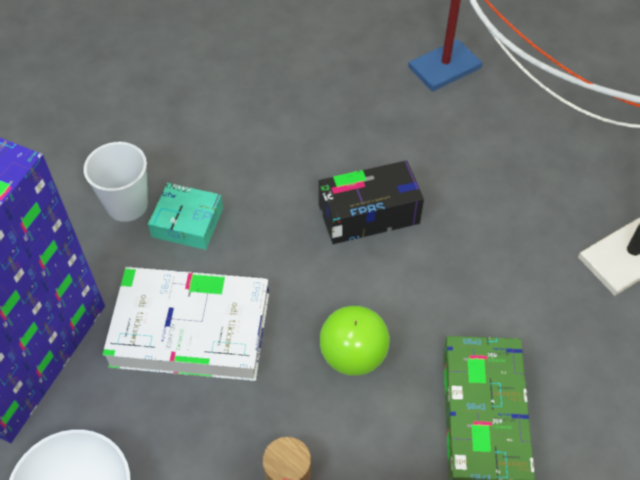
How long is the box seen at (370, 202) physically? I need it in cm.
13.0 cm
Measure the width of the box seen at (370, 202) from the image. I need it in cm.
8.5 cm
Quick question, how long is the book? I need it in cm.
17.9 cm
